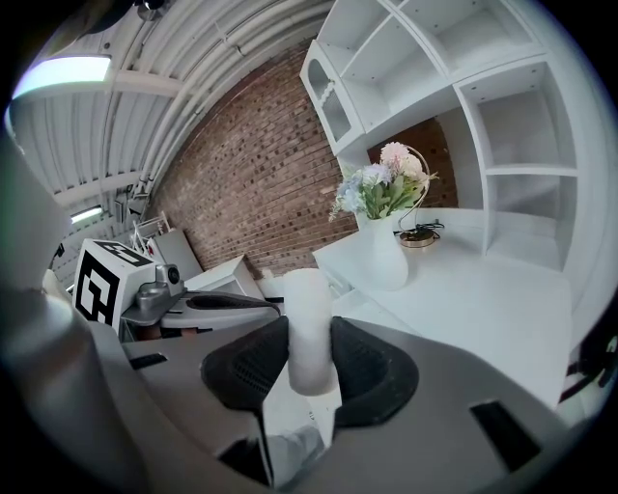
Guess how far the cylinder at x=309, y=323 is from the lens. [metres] About 0.092 metres
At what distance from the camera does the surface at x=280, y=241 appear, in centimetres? About 152.0 centimetres
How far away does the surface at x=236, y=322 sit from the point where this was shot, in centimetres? About 10.5 centimetres
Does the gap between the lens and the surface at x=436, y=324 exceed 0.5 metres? No
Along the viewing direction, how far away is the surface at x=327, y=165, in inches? About 42.6 inches
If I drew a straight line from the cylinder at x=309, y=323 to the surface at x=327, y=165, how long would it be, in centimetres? About 121.9 centimetres
